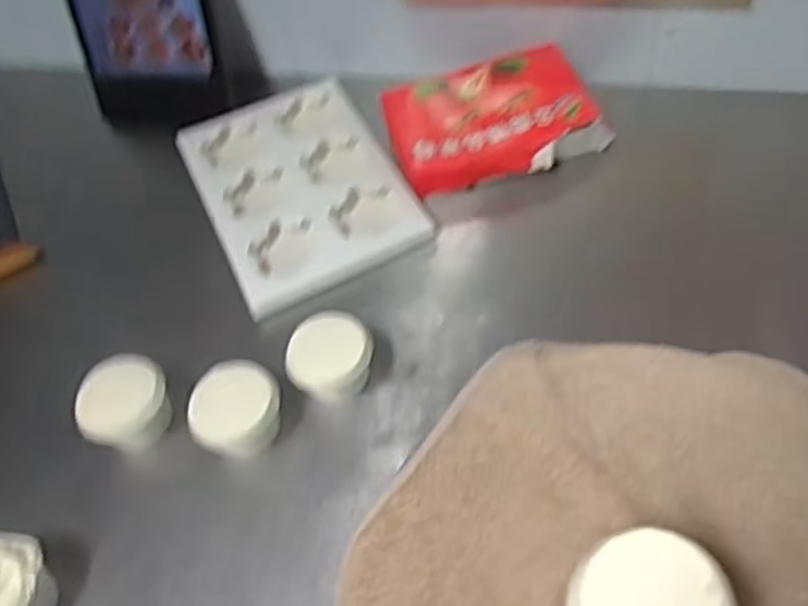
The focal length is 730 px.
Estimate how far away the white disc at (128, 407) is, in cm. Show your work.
Endpoints: (73, 405), (171, 405)
Real size ≈ 7.6 cm
Apparent size = 171 - 73 = 98 px
Distance from the camera = focal length × real size / apparent size = 730 × 7.6 / 98 = 56.6 cm
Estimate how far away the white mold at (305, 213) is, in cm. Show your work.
Endpoints: (264, 99), (349, 279)
Real size ≈ 19.4 cm
Apparent size = √((349 - 264)² + (279 - 99)²) = 199 px
Distance from the camera = focal length × real size / apparent size = 730 × 19.4 / 199 = 71.2 cm
